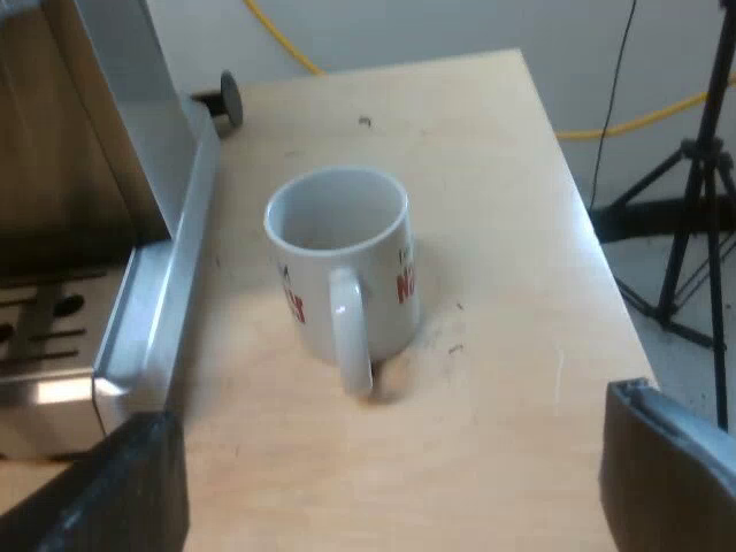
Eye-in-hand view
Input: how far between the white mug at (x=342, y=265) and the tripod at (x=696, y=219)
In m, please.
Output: About 1.015 metres apart.
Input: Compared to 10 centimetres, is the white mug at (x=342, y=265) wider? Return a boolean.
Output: False
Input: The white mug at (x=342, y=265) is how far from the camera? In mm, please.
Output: 364 millimetres or so.
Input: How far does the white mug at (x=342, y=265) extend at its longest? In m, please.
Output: That's around 0.120 metres.
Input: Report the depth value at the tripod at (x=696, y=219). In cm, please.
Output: 120.4 centimetres or so.
